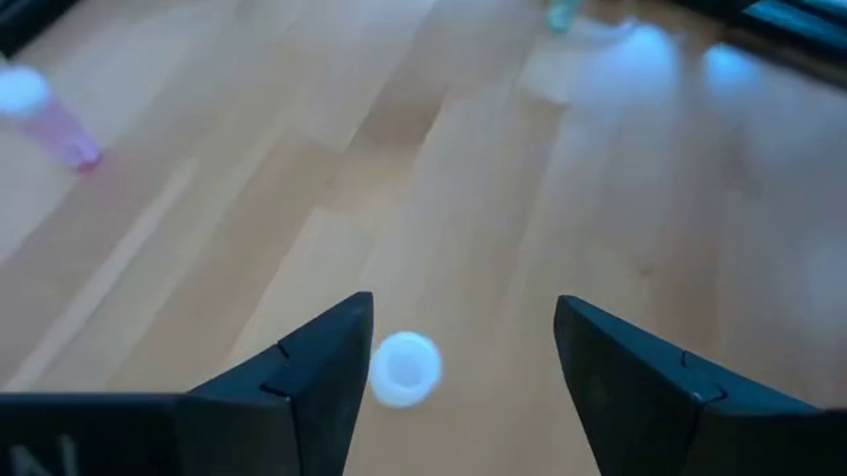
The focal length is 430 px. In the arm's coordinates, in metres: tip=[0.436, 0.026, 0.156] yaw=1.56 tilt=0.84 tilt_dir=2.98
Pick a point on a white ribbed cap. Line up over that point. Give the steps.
White ribbed cap: pixel (24, 87)
Where the gripper would land: (402, 398)
Offset right in the image ≈ -0.213 m
Offset up in the image ≈ 0.144 m
Image right, in the arm's axes = (cos(yaw), sin(yaw)) = (cos(1.56), sin(1.56)) = (0.011, 1.000)
Image up, in the arm's axes = (-sin(yaw), cos(yaw)) = (-1.000, 0.011)
Move = offset right · image right + offset up · image up = -0.213 · (0.011, 1.000) + 0.144 · (-1.000, 0.011) = (-0.146, -0.211) m
New position = tip + move = (0.436, 0.026) + (-0.146, -0.211) = (0.290, -0.185) m
Distance to move = √((-0.146)² + (-0.211)²) = 0.257 m
Already lined up (within 0.02 m)? 0.257 ≥ 0.02, so no
